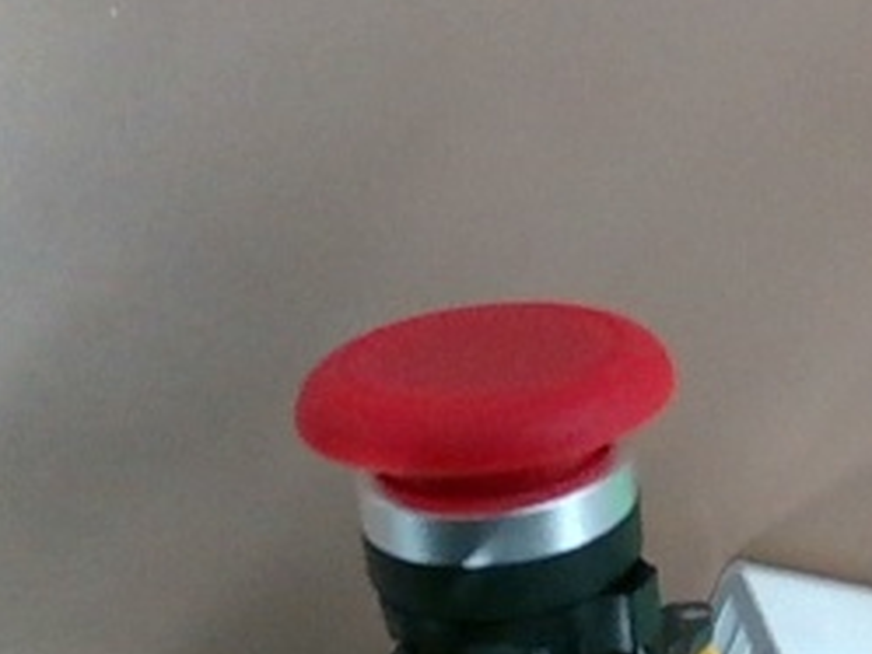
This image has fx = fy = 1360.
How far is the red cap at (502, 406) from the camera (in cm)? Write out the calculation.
Real size: about 4.0 cm
Edges: (300, 425), (669, 391)
Apparent size = sqrt((669 - 300)^2 + (425 - 391)^2) = 371 px
Distance = focal length * real size / apparent size = 1360 * 4.0 / 371 = 14.7 cm
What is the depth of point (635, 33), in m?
0.383
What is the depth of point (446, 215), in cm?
39.9
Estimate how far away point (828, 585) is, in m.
0.471
